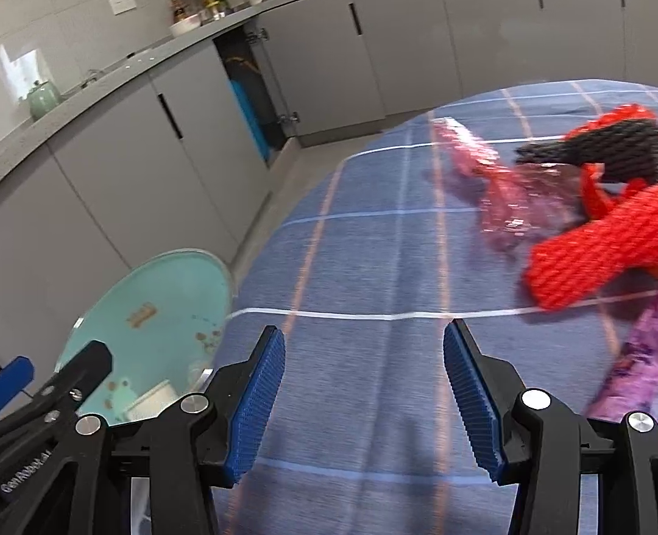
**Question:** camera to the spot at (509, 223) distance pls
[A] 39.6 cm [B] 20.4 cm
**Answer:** B

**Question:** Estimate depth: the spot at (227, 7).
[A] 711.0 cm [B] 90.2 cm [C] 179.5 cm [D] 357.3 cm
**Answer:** C

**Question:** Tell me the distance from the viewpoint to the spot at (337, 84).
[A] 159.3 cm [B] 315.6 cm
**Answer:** A

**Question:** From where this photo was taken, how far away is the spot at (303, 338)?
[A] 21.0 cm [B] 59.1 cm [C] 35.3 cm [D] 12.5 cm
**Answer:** A

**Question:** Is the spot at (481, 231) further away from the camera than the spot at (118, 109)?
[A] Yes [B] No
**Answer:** B

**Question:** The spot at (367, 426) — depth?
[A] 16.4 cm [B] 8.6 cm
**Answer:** A

